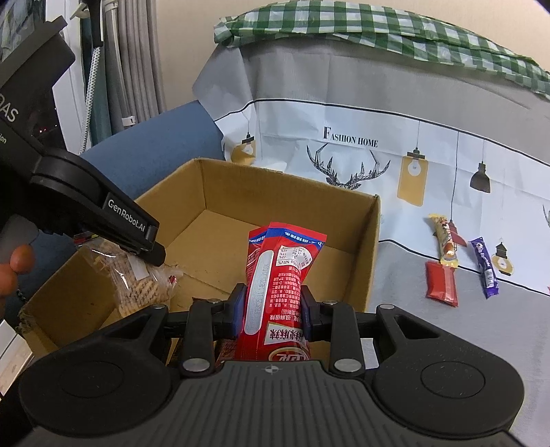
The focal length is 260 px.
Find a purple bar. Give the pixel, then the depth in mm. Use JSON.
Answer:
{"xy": [484, 268], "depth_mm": 331}

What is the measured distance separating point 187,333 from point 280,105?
1.844ft

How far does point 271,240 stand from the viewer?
152 mm

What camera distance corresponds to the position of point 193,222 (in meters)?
0.404

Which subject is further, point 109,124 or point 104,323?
point 109,124

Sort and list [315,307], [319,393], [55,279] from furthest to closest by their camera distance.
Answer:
1. [55,279]
2. [315,307]
3. [319,393]

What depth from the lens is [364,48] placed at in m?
0.431

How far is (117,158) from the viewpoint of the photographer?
339 millimetres

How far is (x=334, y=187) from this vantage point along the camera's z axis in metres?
0.310

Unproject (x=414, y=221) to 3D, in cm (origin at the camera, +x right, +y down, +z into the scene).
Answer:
(26.8, -1.6, 43.8)

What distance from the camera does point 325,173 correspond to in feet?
1.812

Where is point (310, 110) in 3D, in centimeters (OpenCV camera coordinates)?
(8.4, -26.5, 52.5)

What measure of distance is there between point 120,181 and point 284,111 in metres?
0.383

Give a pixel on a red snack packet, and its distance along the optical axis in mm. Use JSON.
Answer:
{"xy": [278, 275], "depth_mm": 130}

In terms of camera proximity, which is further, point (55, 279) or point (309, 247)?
point (55, 279)

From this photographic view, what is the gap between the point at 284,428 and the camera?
38 mm

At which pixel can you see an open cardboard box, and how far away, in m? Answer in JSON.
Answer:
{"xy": [275, 185], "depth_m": 0.347}

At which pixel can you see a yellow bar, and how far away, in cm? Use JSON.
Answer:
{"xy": [444, 240], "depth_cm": 37.9}

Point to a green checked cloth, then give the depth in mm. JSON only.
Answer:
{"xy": [378, 31], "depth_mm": 392}

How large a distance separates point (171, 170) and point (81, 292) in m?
0.249

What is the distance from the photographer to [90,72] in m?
0.476

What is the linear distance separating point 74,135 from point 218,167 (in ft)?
2.895
